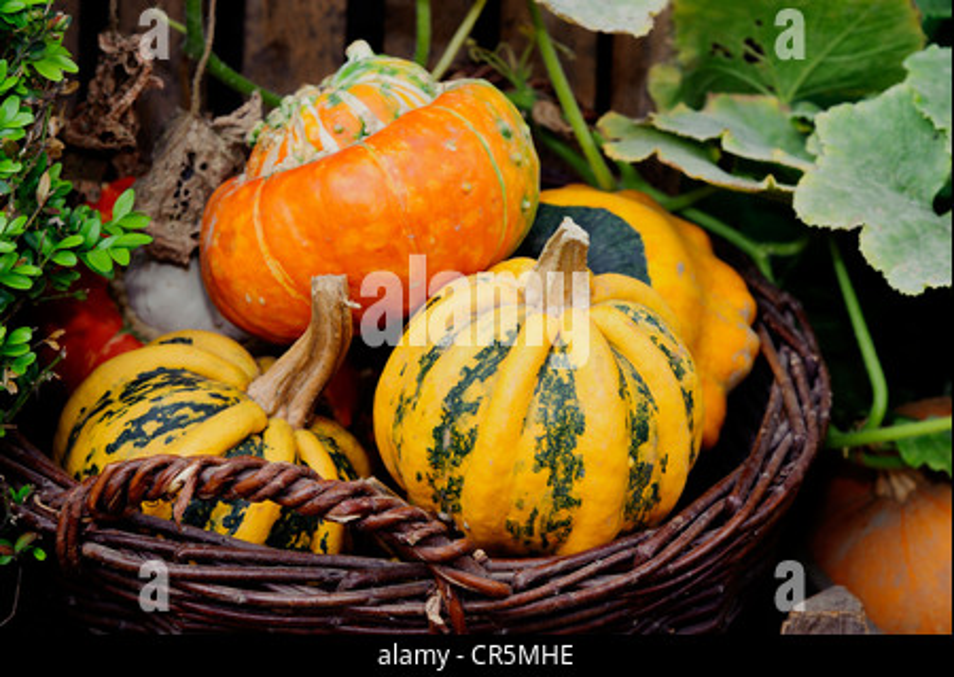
Operator: From the camera, how far is the dried curved stem located at (308, 357)? No need to be exact. Answer in a sentence.
Robot: The camera is 79 cm from the dried curved stem located at (308, 357).
Operator: Roughly how much farther back than the turk's turban squash located at (367, 192) is the green leaf located at (677, 155)? No need to be exact. Answer in a sentence.
Robot: The green leaf located at (677, 155) is farther by 13 cm.
Operator: How far is the gourd stem located at (861, 340) from where the picture was taken? No need to be exact. Tell me briefly.
Robot: Somewhere near 94 cm.
Operator: Can you tell me which is farther away, the basket handle located at (278, 489) or pixel (202, 302)? Tell me briefly.
Robot: Farther: pixel (202, 302)
